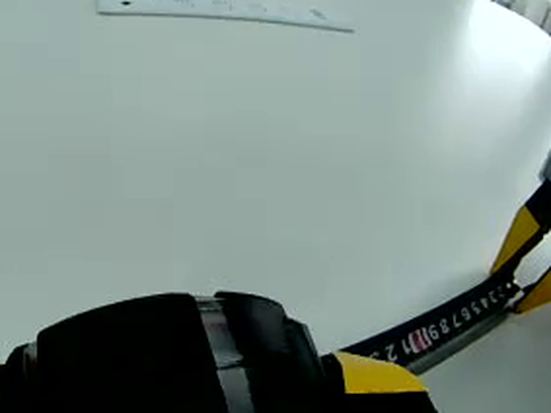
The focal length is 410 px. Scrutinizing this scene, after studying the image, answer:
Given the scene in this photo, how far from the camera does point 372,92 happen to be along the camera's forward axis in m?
0.363

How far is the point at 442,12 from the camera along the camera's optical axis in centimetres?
73.3

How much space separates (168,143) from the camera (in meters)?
0.236

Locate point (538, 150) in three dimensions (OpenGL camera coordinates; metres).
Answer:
(0.318, 0.054, -0.418)

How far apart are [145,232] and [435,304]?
0.162 meters

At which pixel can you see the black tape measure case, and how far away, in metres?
(166,402), 0.066 metres

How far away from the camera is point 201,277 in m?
0.185

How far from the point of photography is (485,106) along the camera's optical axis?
0.447 metres

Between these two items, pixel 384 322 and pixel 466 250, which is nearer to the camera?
pixel 384 322

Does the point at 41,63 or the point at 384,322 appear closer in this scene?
the point at 384,322

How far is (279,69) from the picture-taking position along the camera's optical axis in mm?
338

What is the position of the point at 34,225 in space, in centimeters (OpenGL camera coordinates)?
(-11.2, -1.1, -17.1)

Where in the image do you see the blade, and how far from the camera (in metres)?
[458,322], 0.206 metres

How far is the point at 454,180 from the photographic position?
30.7cm

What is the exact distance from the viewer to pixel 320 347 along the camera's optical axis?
180 millimetres

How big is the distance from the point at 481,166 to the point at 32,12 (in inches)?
17.05

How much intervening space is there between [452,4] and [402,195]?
816 millimetres

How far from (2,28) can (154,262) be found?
0.855 ft

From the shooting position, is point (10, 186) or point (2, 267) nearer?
point (2, 267)
